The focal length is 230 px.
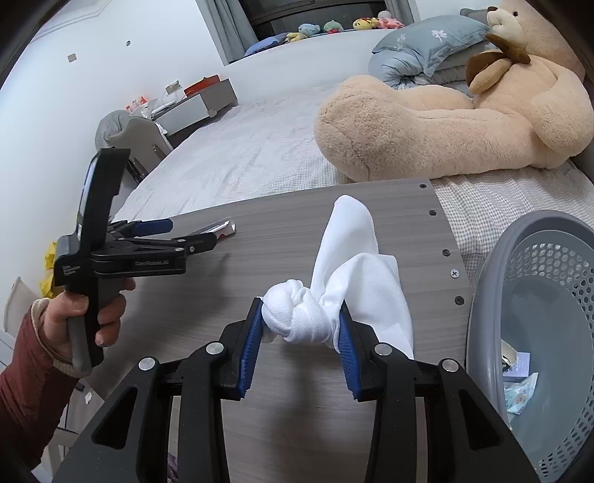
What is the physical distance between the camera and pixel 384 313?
0.118 m

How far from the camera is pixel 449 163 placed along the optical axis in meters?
0.320

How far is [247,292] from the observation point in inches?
7.96

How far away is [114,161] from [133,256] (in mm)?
76

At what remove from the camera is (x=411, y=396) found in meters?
0.051

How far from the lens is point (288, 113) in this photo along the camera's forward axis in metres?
0.915

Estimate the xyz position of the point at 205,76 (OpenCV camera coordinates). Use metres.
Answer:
(-0.734, -1.408, 1.292)

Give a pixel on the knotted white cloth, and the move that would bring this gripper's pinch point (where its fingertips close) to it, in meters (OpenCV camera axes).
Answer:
(297, 320), offset (-0.001, -0.004, -0.020)

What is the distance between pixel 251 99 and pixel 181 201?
4.403 feet

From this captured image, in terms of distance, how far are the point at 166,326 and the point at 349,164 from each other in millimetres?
333

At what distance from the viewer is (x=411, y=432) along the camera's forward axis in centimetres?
3.9

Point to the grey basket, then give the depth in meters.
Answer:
(483, 290), 0.114 meters

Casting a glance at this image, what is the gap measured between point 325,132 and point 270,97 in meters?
1.392

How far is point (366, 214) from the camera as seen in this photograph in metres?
0.156

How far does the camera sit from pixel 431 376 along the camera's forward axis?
64mm

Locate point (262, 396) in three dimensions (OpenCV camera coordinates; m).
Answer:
(-0.026, 0.101, 0.138)

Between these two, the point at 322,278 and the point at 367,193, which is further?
the point at 367,193

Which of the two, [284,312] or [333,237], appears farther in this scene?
[333,237]

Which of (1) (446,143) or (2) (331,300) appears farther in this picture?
(1) (446,143)
